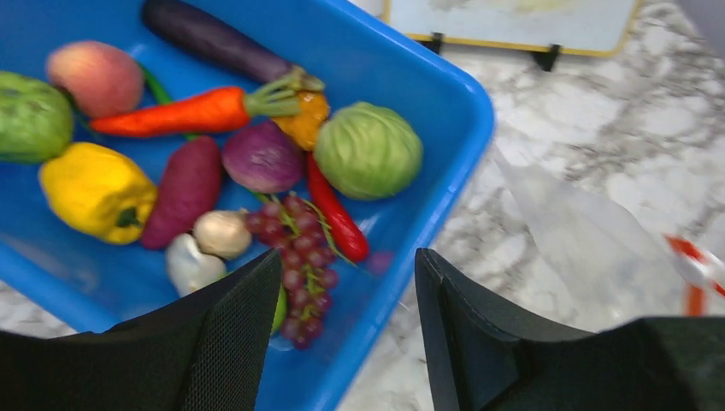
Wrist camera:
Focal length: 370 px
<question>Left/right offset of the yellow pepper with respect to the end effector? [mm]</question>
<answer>208 mm to the left.</answer>
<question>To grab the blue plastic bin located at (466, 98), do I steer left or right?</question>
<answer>Right.</answer>
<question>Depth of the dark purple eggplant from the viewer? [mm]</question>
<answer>371 mm.</answer>
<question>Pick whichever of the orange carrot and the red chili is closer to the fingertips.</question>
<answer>The red chili.</answer>
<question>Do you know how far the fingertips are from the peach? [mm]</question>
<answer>317 mm.</answer>
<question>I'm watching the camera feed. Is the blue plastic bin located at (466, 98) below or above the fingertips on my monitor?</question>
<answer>Above.</answer>
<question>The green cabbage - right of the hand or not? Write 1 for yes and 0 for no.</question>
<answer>0</answer>
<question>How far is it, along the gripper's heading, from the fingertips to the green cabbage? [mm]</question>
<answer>163 mm.</answer>
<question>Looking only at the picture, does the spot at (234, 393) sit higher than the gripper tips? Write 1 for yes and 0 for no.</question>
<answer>0.</answer>
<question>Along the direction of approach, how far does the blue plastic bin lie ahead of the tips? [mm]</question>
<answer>180 mm.</answer>
